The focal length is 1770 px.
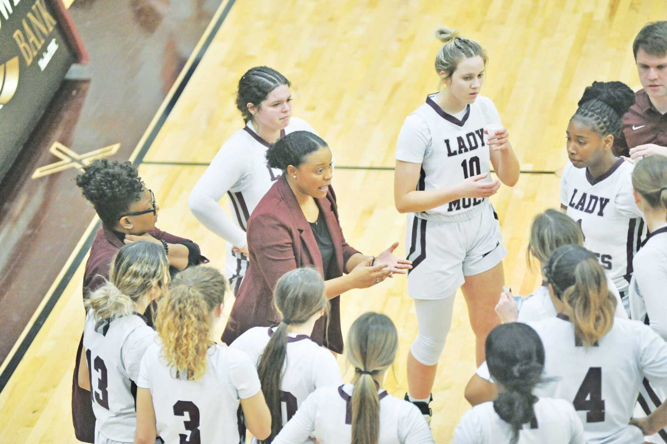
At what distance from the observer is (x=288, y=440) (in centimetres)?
501

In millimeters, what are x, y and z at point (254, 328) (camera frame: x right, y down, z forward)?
(-254, 343, 5715)

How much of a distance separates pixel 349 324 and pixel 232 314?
275 centimetres

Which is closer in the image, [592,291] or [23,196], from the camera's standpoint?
[592,291]

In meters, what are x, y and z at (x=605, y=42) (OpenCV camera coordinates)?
(2.02, -1.33, 13.16)

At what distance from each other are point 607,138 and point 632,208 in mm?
315

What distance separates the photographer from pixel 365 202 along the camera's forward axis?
11000mm

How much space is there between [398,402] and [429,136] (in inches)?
89.9

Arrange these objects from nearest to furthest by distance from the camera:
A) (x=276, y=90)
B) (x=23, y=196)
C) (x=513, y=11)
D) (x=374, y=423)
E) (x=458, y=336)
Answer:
(x=374, y=423), (x=276, y=90), (x=458, y=336), (x=23, y=196), (x=513, y=11)

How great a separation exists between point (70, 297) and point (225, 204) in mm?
1450

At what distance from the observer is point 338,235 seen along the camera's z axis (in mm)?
6723

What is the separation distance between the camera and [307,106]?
1261 cm

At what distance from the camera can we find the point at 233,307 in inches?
255

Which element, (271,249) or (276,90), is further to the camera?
(276,90)

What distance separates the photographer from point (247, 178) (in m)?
7.58

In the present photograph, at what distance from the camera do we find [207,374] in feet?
16.8

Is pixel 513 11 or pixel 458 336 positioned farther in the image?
pixel 513 11

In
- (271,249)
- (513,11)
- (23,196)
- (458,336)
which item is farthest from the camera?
(513,11)

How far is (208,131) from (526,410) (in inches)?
320

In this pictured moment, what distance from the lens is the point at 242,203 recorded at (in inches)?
305

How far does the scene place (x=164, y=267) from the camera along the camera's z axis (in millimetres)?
5664

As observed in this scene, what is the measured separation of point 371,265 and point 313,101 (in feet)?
21.0

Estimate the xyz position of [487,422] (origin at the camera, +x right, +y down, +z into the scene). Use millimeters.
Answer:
(400, 522, 4609)
